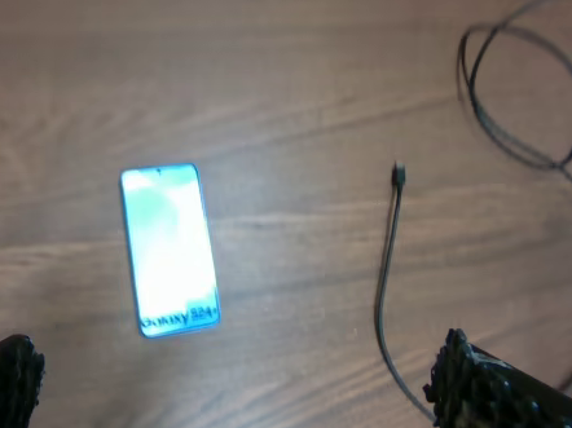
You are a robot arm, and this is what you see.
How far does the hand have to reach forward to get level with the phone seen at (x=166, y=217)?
289 millimetres.

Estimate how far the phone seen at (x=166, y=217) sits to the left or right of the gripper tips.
74 millimetres left.

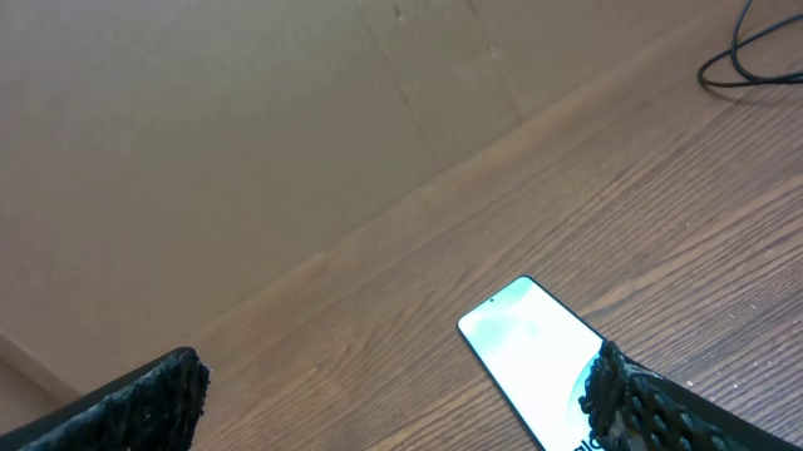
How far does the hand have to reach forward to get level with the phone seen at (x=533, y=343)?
151 millimetres.

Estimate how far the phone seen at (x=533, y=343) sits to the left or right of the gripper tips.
93 millimetres right.

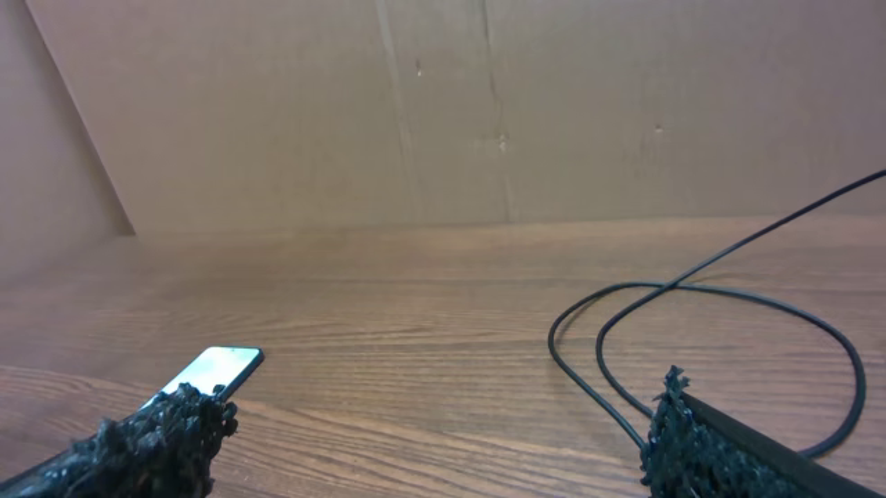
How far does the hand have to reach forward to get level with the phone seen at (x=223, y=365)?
281 millimetres.

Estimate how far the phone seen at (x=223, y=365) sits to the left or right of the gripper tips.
216 millimetres left.

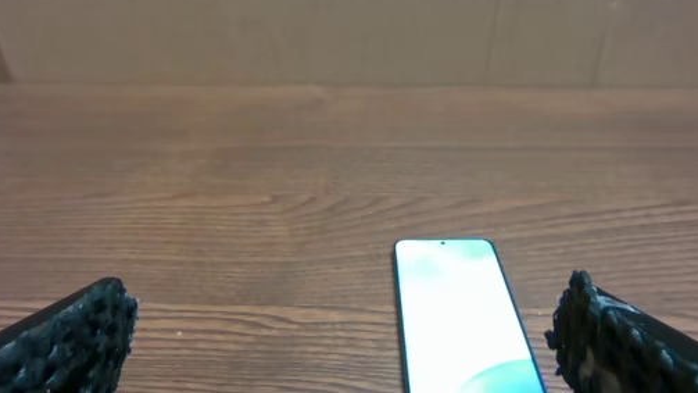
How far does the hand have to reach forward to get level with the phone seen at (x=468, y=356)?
109 millimetres.

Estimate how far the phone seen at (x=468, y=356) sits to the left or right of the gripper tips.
69 millimetres right.

